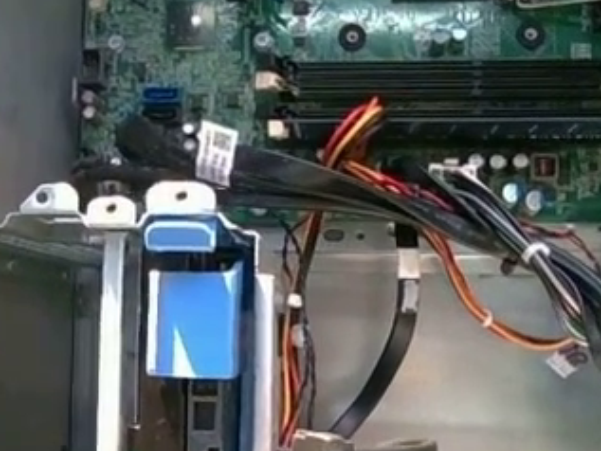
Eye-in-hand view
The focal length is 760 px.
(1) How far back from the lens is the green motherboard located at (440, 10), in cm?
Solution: 33.6 centimetres.
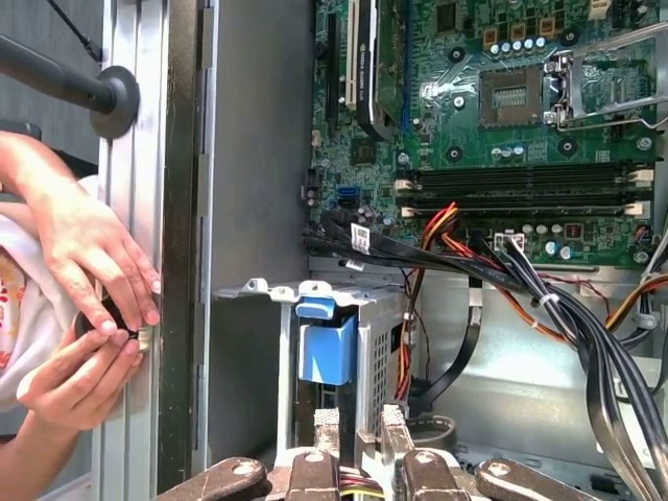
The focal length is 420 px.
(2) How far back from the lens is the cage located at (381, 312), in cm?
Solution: 23.3 centimetres.
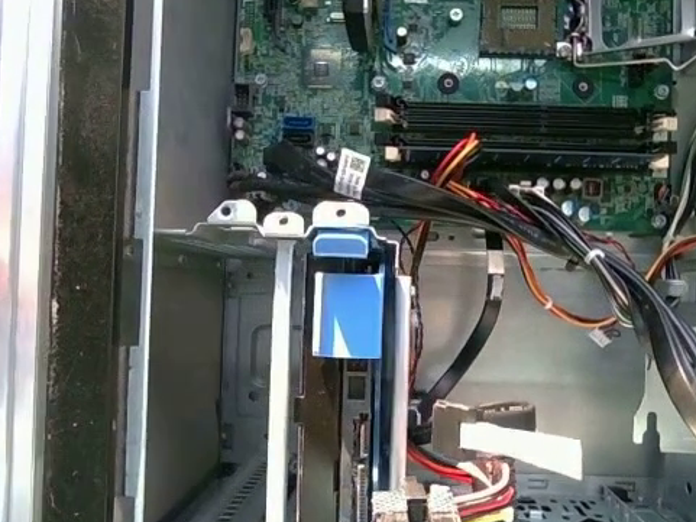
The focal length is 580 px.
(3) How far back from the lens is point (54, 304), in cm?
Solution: 16.7 centimetres.
